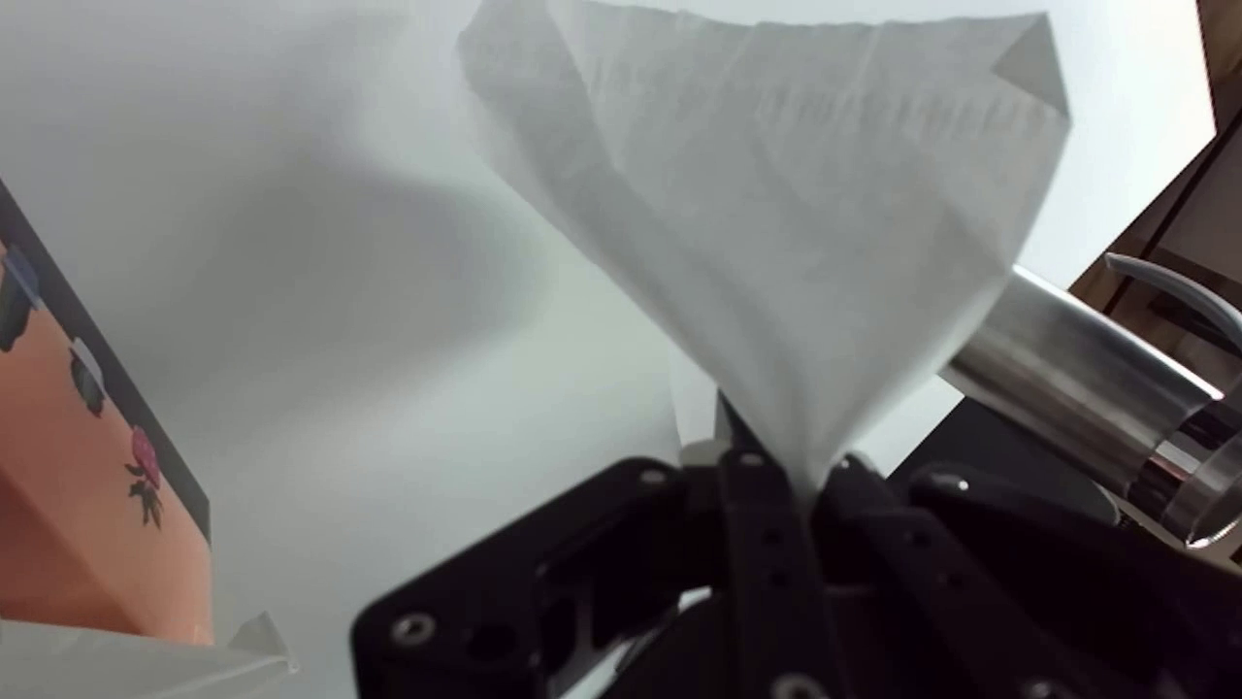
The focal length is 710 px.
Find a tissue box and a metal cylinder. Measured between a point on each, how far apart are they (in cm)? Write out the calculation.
Tissue box: at (105, 554), depth ~ 23.3 cm
Metal cylinder: at (1050, 365), depth ~ 43.0 cm
Gap in the image plane ~ 43.1 cm
Depth gap = 43.0 - 23.3 = 19.7 cm
Total distance = sqrt(gap in the image plane**2 + depth gap**2) = sqrt(43.1**2 + 19.7**2) = 47.4 cm
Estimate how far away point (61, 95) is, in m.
0.25
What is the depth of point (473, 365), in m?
0.40
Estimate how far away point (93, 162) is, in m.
0.27
